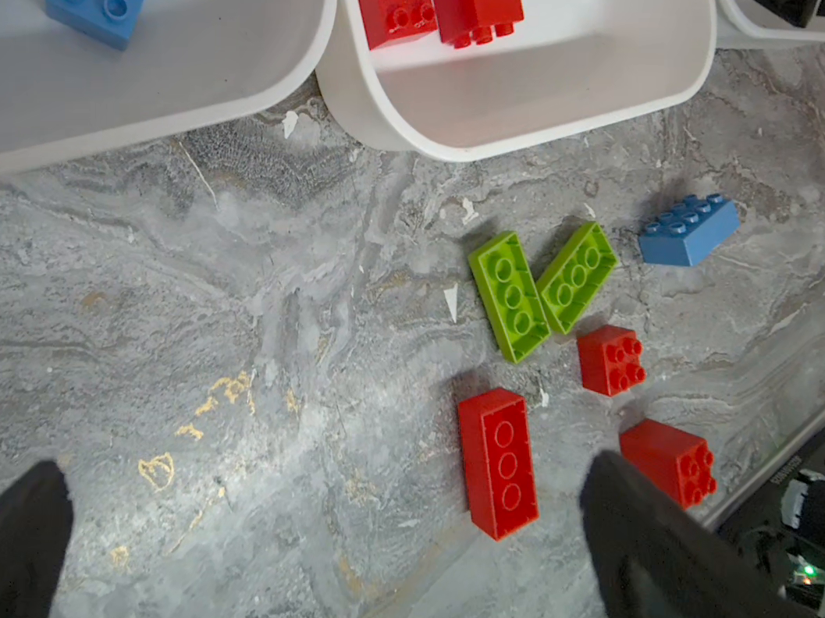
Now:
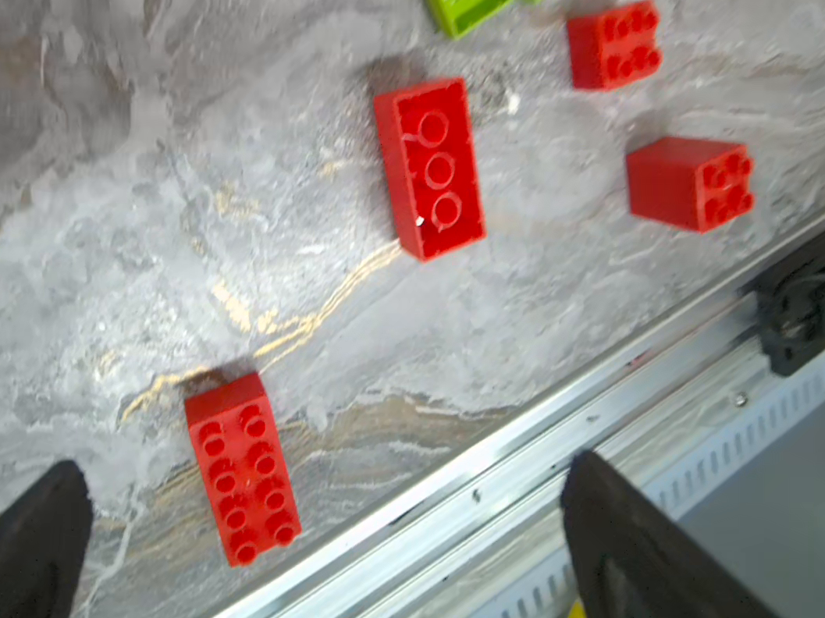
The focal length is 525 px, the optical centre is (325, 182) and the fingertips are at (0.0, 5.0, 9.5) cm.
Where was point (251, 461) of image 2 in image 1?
out of view
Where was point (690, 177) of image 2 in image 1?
[672, 465]
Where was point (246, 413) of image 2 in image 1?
out of view
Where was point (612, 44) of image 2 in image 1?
[613, 363]
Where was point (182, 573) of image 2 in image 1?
out of view
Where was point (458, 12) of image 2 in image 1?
[514, 340]
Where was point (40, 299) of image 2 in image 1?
[218, 576]
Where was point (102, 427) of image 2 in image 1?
out of view
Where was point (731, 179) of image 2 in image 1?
[700, 467]
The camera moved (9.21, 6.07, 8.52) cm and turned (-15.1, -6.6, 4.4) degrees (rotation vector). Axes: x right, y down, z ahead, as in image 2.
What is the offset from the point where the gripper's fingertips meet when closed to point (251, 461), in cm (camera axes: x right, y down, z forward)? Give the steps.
Same point in image 1: out of view, so can't triangulate
Depth ≈ 19.9 cm
Right of the camera ≈ -2.8 cm
Down from the camera ≈ 9.9 cm
From the fingertips = (right, down, depth) - fingertips = (-2.8, 9.9, 19.9) - (0.0, 5.0, 9.5) = (-2.8, 4.9, 10.4) cm
Would closing now pinch that exact spot? no
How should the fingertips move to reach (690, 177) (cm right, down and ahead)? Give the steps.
Same point in image 1: (672, 465)
Lens distortion: small, but non-square pixels can throw off triangulation
Depth ≈ 23.6 cm
Right of the camera = (x - centre x) * depth / focal length = (690 - 325) * 23.6 / 525 = 16.4 cm
Down from the camera = (y - centre y) * depth / focal length = (177 - 182) * 23.6 / 525 = -0.2 cm
From the fingertips = (right, down, depth) - fingertips = (16.4, -0.2, 23.6) - (0.0, 5.0, 9.5) = (16.4, -5.2, 14.1) cm
Would closing now pinch that exact spot? no
